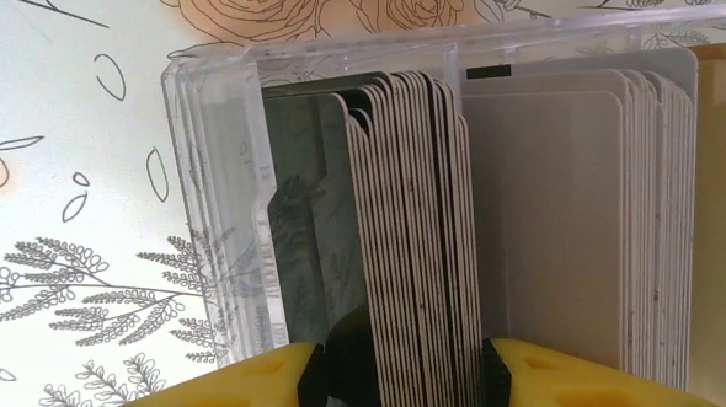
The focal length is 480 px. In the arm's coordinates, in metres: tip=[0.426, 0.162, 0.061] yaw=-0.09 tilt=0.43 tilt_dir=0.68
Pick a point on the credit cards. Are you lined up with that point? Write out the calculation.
Credit cards: at (411, 278)
Going straight down, the gripper lands at: (403, 363)
Gap right in the picture: about -0.003 m
Gap up in the picture: about 0.023 m
Picture right, in the arm's axes = (cos(yaw), sin(yaw)) = (cos(-0.09), sin(-0.09)) = (0.996, -0.090)
Picture up, in the arm's axes = (-sin(yaw), cos(yaw)) = (0.090, 0.996)
Move = gap right * picture right + gap up * picture up = -0.003 * (0.996, -0.090) + 0.023 * (0.090, 0.996) = (-0.001, 0.023) m
Goal = tip + move = (0.426, 0.162) + (-0.001, 0.023) = (0.425, 0.185) m
Length of the move = sqrt((-0.001)^2 + 0.023^2) = 0.023 m
Lined up (within 0.02 m)? 0.023 >= 0.02, so no
